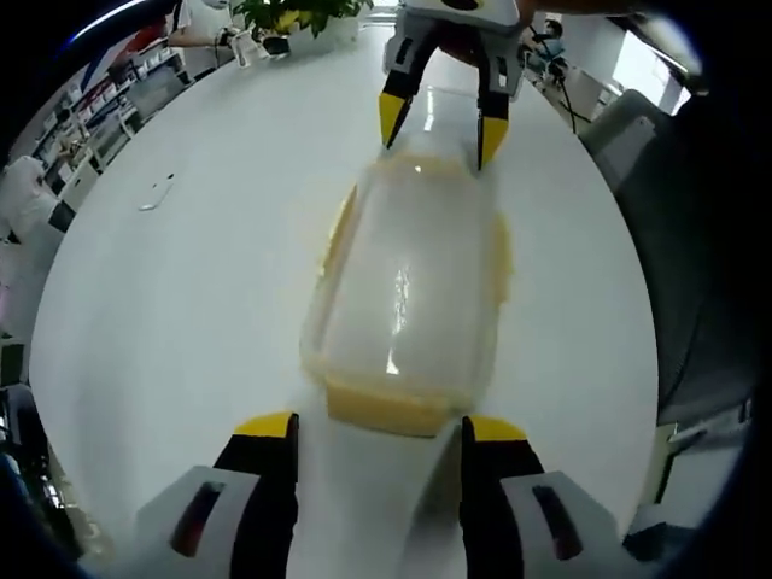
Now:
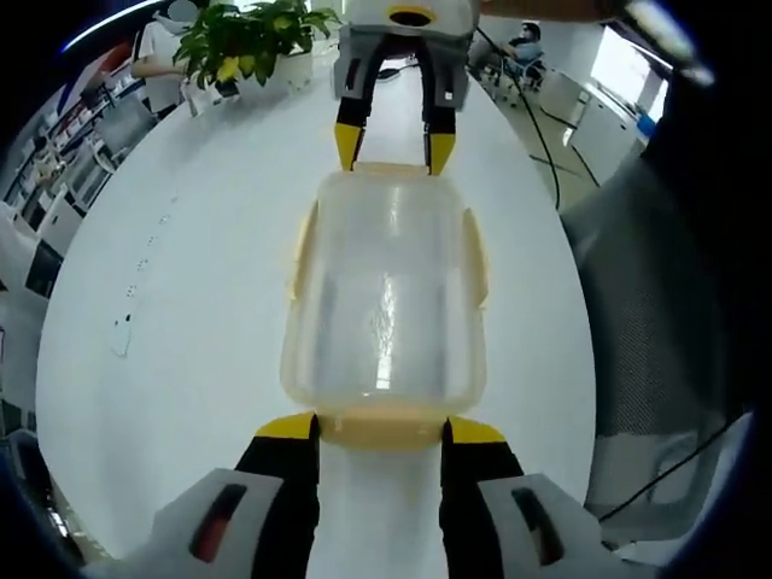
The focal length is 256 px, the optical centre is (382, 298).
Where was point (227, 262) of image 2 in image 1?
[293, 121]
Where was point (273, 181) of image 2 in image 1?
[335, 85]
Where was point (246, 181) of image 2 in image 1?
[309, 87]
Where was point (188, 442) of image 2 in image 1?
[208, 253]
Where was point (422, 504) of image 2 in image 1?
[506, 306]
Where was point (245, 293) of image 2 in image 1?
[311, 133]
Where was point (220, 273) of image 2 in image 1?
[285, 127]
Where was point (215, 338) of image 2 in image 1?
[274, 160]
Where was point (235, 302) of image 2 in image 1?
[301, 138]
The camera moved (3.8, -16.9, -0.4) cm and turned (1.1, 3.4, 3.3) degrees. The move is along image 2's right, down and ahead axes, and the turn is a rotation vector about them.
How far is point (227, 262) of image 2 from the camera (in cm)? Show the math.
Same point in image 1: (293, 121)
Lens distortion: too large to triangulate
Depth ≈ 25.1 cm
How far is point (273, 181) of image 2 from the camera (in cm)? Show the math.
Same point in image 1: (335, 85)
Lens distortion: too large to triangulate
Depth ≈ 30.4 cm
